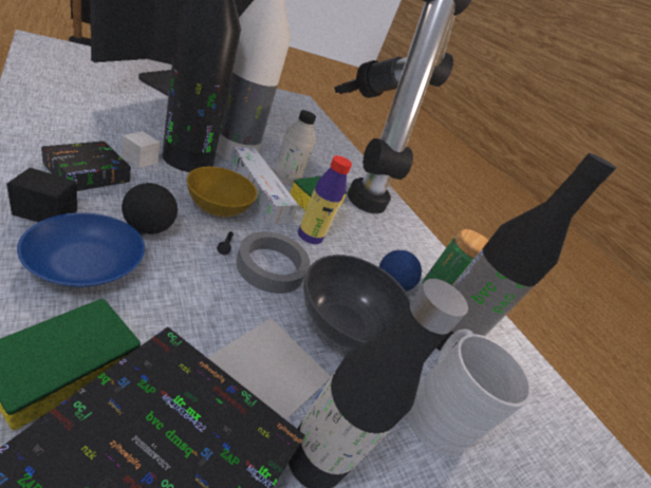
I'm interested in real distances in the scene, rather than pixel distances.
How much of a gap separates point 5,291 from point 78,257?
74 mm

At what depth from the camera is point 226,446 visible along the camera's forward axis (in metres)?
0.284

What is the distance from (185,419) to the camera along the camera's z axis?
288 millimetres

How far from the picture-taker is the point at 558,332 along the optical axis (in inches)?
77.26

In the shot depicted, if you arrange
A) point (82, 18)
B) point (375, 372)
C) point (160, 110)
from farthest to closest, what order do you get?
point (82, 18), point (160, 110), point (375, 372)

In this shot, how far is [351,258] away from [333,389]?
264 millimetres

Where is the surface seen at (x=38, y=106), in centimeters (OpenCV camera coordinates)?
(-48.4, -23.2, 63.7)

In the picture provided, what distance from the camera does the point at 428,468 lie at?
0.391m

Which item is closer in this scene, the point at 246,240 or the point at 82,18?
the point at 246,240

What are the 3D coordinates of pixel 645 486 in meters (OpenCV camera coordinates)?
(0.407, 0.310, 0.478)

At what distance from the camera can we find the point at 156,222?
0.471 m

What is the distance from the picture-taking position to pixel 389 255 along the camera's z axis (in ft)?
1.893

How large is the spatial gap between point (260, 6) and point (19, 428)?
61.0 centimetres

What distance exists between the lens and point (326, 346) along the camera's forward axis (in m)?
0.465

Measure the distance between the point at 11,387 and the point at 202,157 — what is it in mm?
438

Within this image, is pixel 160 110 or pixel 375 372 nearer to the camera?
pixel 375 372

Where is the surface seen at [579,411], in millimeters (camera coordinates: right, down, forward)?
(366, 242, 541)

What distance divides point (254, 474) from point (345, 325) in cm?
24.3

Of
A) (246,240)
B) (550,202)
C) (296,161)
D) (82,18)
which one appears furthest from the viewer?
(82,18)

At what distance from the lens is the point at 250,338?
0.431m

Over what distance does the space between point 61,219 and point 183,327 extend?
196 millimetres

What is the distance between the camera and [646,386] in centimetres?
187.4

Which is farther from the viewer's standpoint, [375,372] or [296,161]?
[296,161]
